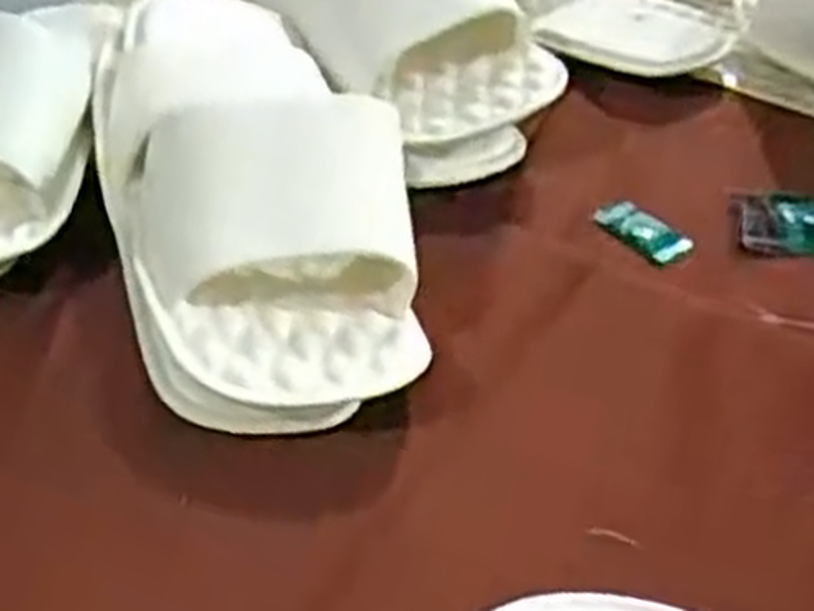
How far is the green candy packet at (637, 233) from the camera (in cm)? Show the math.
Endpoints: (602, 206), (683, 258)
True size ≈ 4.5 cm
Size in pixels = √((683 - 602)² + (258 - 206)²) = 96 px
Focal length ≈ 1200 px
Distance = focal length · true size / size in pixels = 1200 · 4.5 / 96 = 56.2 cm
